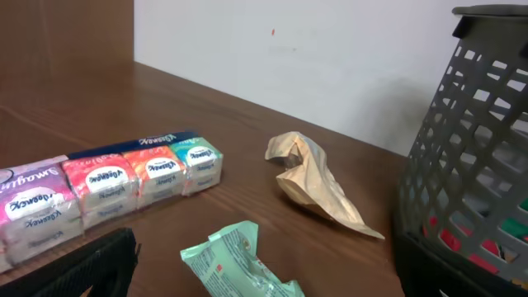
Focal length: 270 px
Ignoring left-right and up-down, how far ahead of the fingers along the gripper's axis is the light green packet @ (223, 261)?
The along-axis distance from the fingertips to the light green packet @ (223, 261) works out to 0.097 m.
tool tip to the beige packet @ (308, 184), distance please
The beige packet @ (308, 184) sits 0.254 m from the gripper's fingertips.
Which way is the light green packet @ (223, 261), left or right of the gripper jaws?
To grasp the light green packet @ (223, 261), the jaws have to slide left.
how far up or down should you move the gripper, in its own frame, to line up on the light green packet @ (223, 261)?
Relative to where the jaws point in the wrist view, the light green packet @ (223, 261) is 0.120 m down.
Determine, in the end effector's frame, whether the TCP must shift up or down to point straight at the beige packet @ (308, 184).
In the tool frame, pointing straight at the beige packet @ (308, 184) requires the gripper to move down.
